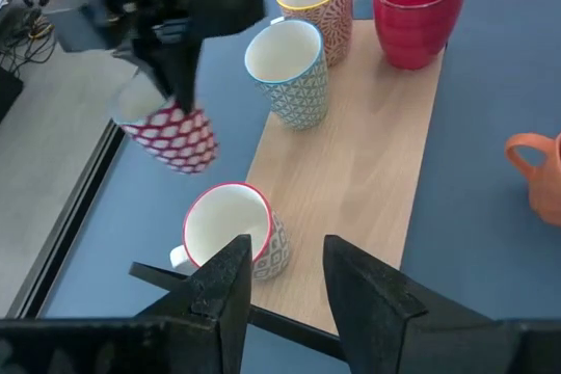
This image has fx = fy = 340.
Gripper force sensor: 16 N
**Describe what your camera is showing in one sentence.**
Several patterned cups and mugs are on and around a wooden board on a blue surface, while a second dark gripper holds one of them in the air and my own black gripper fingers show at the bottom.

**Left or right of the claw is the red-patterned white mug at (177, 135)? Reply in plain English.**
left

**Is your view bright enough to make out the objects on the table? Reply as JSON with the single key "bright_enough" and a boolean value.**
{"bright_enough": true}

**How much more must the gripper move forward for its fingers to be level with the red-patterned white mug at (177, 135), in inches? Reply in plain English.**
That'd be 10 inches.

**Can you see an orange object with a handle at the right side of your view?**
Yes, there is an orange object with a handle at the right.

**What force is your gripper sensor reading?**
16 N

